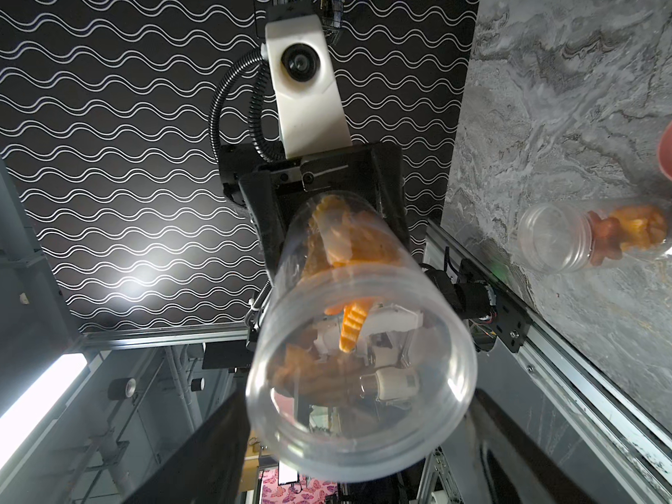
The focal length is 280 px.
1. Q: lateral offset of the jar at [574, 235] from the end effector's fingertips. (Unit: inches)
right 7.0 in
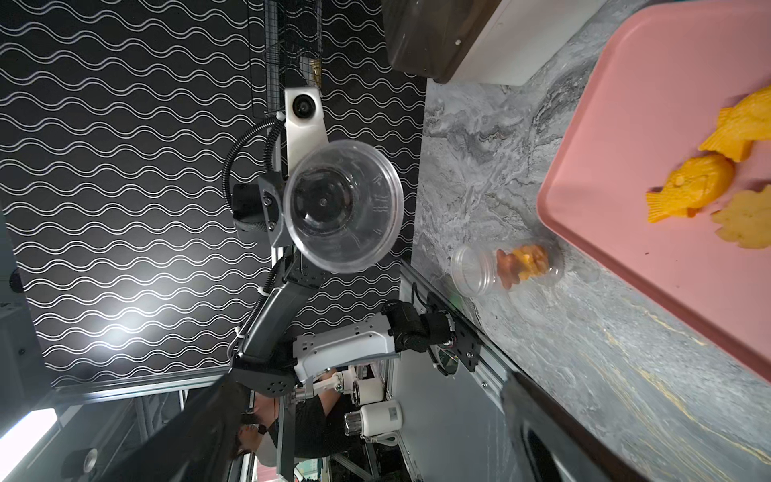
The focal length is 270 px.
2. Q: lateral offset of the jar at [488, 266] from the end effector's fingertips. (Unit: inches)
right 5.2 in
